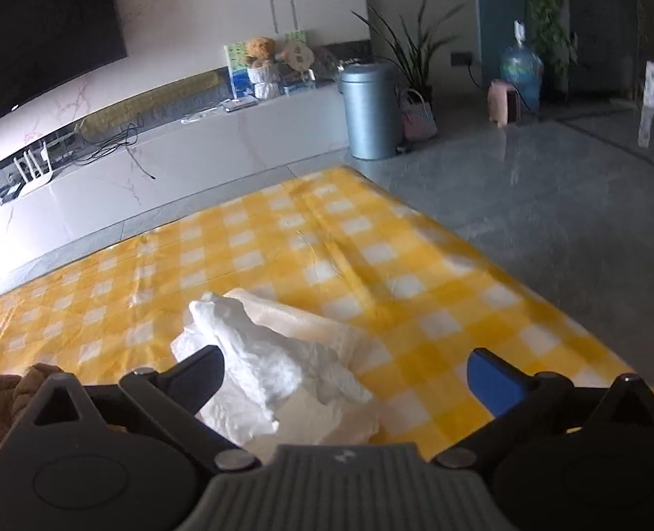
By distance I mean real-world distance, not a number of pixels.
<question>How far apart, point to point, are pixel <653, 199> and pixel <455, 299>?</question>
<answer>Roughly 56.3 in in a straight line.</answer>
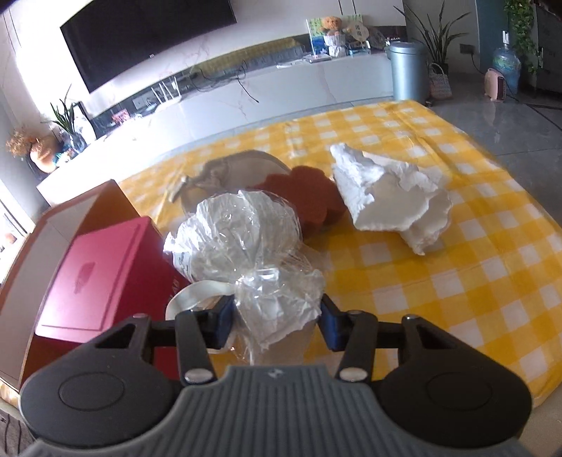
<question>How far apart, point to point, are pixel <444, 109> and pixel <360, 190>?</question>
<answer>Roughly 61.8 in in a straight line.</answer>
